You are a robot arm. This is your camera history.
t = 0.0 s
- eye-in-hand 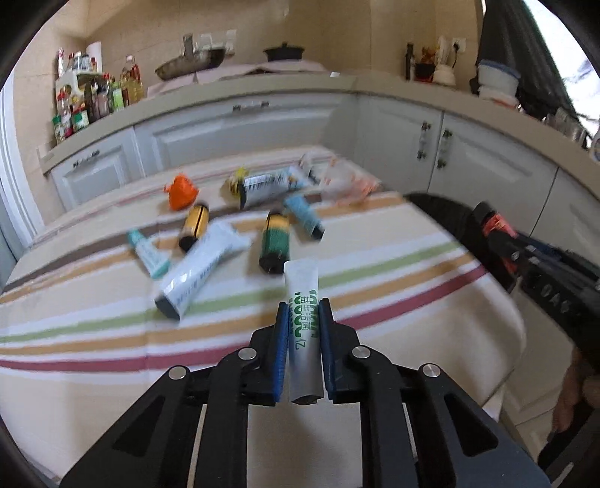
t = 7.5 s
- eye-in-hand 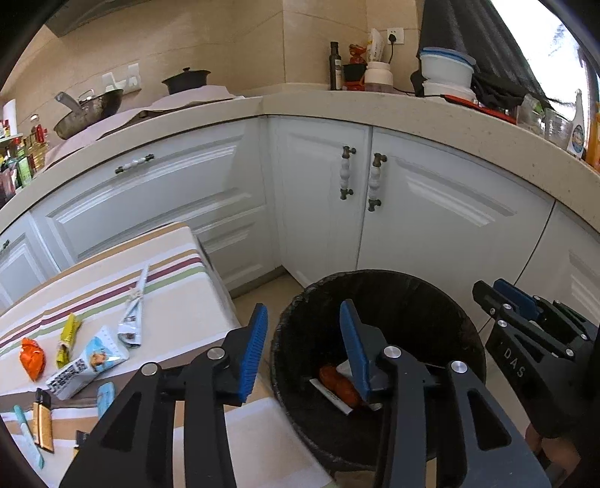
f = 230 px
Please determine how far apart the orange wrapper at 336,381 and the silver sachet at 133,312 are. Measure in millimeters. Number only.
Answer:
324
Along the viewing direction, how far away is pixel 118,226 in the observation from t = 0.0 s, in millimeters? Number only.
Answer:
248
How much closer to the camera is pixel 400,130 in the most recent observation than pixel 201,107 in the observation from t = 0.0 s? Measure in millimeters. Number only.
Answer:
263
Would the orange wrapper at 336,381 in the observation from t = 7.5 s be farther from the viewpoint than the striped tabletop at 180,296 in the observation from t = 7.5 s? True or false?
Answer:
true
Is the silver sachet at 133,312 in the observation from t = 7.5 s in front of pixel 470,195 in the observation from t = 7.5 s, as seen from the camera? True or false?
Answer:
true
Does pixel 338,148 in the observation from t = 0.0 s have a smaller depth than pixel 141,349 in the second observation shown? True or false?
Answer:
false
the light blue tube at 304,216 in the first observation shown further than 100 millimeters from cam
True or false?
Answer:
true
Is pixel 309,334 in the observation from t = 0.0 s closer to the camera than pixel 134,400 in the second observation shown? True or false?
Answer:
false
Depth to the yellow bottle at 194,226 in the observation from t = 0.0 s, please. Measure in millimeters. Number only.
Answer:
198
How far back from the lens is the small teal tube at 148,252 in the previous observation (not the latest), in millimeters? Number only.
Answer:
190
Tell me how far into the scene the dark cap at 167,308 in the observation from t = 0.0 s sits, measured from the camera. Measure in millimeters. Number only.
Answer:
137
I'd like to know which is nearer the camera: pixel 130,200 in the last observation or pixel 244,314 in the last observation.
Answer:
pixel 130,200 in the last observation
